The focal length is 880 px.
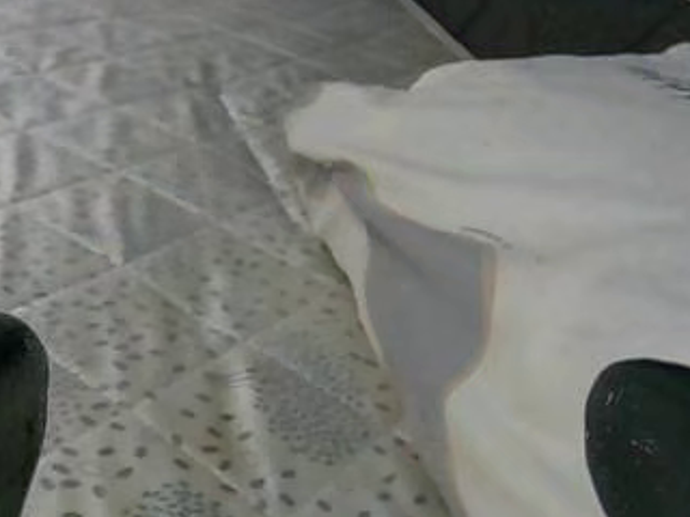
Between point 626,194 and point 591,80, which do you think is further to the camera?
point 591,80

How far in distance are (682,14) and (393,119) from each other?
32.8 centimetres

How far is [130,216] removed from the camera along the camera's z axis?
1.929 ft

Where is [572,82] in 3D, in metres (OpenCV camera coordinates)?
(0.128, -0.099, 0.518)

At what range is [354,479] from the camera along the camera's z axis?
16.67 inches

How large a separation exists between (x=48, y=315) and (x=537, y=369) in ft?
0.895

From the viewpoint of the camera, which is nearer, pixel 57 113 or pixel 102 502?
pixel 102 502

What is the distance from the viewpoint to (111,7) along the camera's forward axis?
97.0 centimetres

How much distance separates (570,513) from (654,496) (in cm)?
21.2

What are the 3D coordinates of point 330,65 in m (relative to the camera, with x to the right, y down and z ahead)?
(-0.017, -0.206, 0.956)

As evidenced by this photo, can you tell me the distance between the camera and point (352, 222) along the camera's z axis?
0.521 metres

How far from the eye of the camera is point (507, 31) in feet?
3.233

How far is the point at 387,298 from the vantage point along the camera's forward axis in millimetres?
468

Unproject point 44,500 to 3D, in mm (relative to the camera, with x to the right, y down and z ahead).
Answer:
(-129, 104, 360)

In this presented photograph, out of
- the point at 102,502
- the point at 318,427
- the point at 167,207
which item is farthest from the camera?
the point at 167,207

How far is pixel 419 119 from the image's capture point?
1.711 feet

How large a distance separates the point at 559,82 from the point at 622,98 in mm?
44

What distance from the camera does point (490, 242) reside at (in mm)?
406

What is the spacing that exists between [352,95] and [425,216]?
0.530 feet

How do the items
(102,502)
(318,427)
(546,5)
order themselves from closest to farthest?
(102,502) < (318,427) < (546,5)

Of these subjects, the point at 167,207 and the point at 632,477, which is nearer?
the point at 632,477

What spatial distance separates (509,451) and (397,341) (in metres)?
0.130

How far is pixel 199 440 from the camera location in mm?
418
